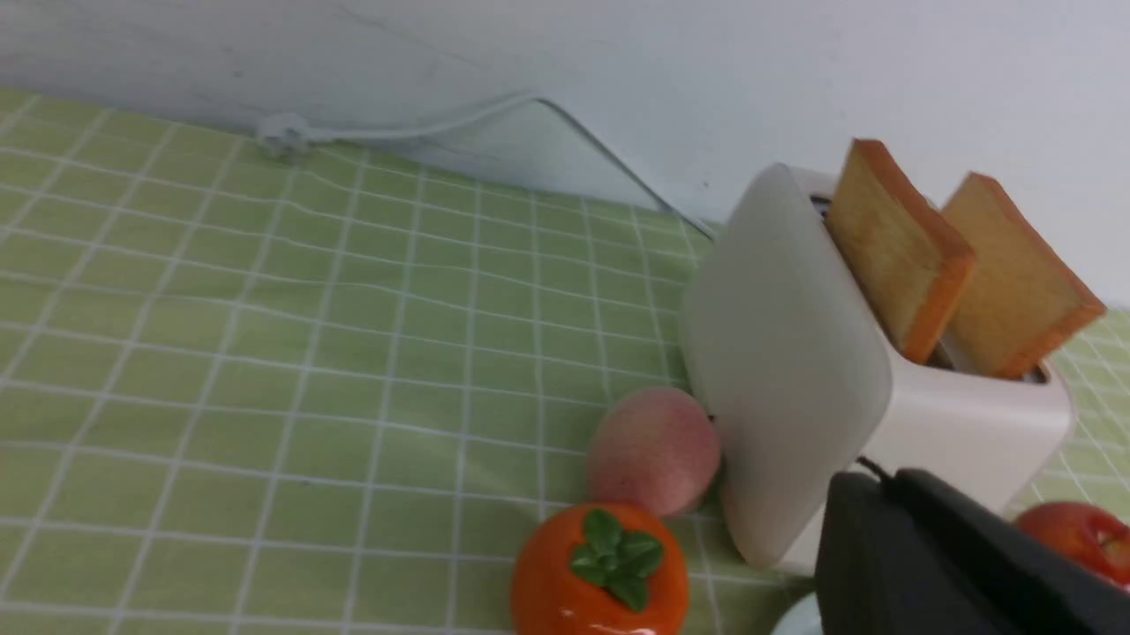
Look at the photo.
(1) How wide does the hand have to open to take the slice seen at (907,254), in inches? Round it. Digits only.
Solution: 2
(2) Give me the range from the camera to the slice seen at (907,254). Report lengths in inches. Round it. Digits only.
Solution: 16
